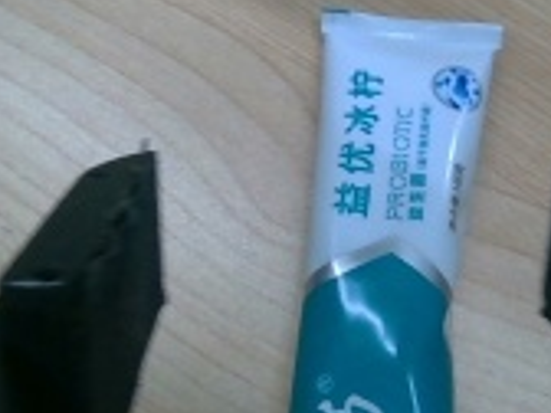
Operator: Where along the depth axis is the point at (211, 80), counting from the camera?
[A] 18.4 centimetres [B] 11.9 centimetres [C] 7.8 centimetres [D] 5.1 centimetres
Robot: A
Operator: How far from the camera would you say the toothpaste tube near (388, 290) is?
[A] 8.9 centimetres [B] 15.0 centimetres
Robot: B
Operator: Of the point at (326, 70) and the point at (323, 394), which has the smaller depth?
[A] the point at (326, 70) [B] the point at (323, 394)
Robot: B
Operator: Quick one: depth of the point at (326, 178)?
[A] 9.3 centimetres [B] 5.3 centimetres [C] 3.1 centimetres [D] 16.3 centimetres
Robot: D
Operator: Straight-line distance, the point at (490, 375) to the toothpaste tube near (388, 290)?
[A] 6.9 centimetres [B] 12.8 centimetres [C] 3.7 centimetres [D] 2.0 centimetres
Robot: C
